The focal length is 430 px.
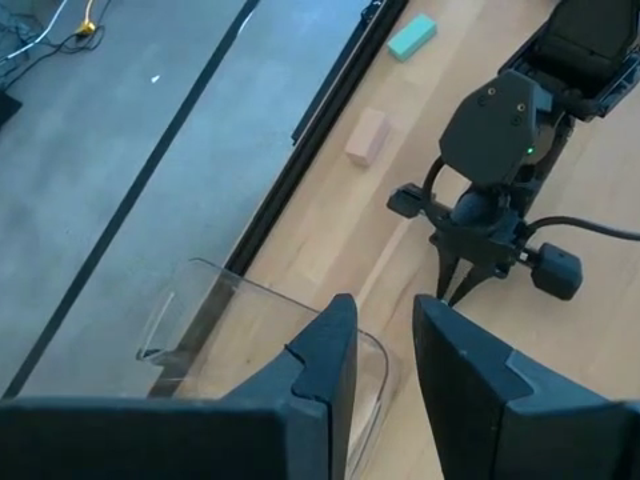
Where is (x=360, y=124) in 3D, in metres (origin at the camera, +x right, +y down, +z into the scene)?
(0.049, -0.138, 0.518)

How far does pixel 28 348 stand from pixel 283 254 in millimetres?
1503

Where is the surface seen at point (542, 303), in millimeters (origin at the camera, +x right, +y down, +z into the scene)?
(220, 63, 415)

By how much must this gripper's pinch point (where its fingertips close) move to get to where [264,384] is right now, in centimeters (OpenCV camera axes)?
(-2.4, 0.1, -4.5)

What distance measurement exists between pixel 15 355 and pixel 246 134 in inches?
45.68

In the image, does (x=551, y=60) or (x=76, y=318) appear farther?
(x=76, y=318)

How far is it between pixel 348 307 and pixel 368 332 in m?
0.385

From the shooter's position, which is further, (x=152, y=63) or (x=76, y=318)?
(x=152, y=63)

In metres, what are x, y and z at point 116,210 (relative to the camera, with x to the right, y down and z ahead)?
(-0.762, -0.112, 1.658)

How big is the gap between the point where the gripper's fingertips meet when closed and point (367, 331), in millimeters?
373

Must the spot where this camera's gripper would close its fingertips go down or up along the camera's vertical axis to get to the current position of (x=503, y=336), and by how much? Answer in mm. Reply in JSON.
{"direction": "down", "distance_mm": 76}

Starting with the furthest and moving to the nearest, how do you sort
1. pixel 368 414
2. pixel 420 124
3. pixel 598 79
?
pixel 420 124 → pixel 368 414 → pixel 598 79

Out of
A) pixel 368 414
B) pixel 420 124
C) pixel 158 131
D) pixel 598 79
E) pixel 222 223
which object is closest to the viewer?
pixel 598 79

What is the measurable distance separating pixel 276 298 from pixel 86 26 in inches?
85.35

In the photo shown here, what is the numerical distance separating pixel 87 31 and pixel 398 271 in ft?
7.349

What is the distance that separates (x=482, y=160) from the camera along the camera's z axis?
28.4 centimetres

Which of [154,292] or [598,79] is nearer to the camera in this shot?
[598,79]

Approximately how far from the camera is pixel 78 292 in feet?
5.246

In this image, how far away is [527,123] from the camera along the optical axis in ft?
0.879

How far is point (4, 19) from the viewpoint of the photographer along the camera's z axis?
2.086 m

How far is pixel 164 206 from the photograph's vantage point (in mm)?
1581

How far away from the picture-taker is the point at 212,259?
143.9 centimetres

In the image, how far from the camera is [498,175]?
10.95 inches

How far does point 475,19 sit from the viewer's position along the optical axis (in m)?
0.538

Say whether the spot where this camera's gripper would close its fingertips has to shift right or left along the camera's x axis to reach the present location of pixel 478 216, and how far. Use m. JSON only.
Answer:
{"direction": "right", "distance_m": 0.114}

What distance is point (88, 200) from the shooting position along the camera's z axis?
1.723 metres

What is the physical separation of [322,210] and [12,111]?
2.146 meters
